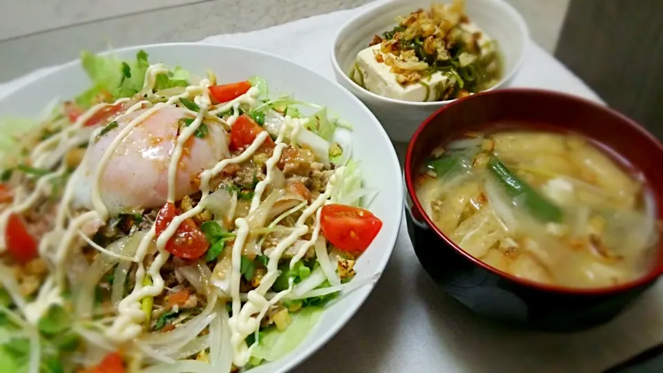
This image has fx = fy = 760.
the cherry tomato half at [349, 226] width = 26 mm.
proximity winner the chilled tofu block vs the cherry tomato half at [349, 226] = The cherry tomato half.
